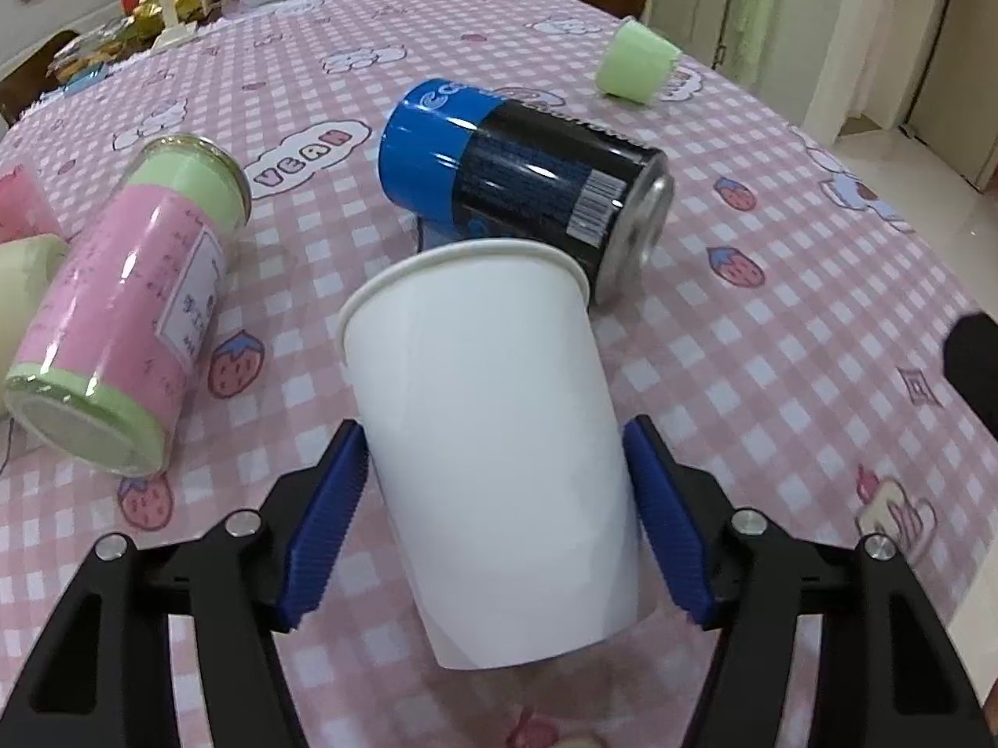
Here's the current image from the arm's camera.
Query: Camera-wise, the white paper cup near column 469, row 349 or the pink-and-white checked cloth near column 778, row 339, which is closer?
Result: the white paper cup
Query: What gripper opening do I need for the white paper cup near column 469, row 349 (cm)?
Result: 5.6cm
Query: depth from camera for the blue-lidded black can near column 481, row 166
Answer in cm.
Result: 17.5cm
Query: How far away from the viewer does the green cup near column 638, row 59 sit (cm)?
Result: 29.2cm
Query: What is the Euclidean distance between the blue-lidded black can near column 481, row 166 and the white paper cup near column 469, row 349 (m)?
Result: 0.095m
